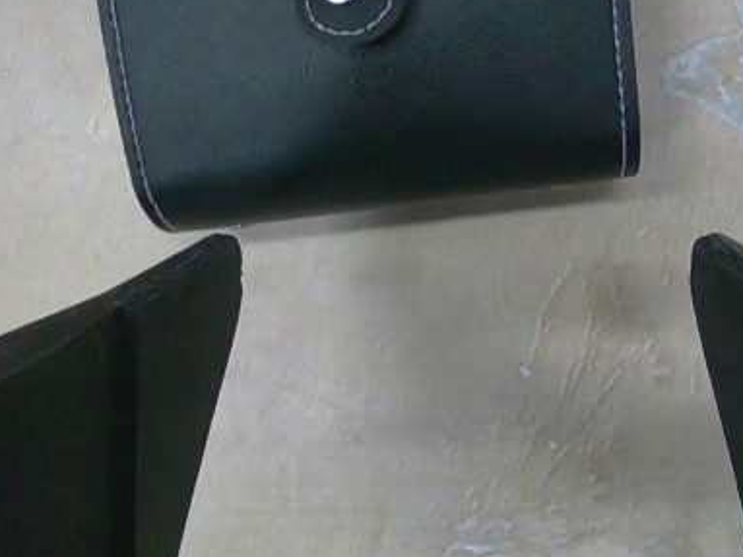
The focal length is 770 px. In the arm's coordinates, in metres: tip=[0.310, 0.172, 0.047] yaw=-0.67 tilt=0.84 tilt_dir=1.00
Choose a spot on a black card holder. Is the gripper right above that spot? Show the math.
Black card holder: at (373, 30)
Spot straight below the gripper: (482, 228)
Gap right in the image ~ -0.016 m
Gap up in the image ~ 0.042 m
Image right, in the arm's axes = (cos(yaw), sin(yaw)) = (cos(-0.67), sin(-0.67)) = (0.784, -0.621)
Image up, in the arm's axes = (-sin(yaw), cos(yaw)) = (0.621, 0.784)
Move = gap right * image right + gap up * image up = -0.016 * (0.784, -0.621) + 0.042 * (0.621, 0.784) = (0.014, 0.043) m
Target = tip + move = (0.310, 0.172) + (0.014, 0.043) = (0.324, 0.215) m
Distance to move = sqrt(0.014**2 + 0.043**2) = 0.045 m
Lined up (within 0.02 m)? 0.045 >= 0.02, so no
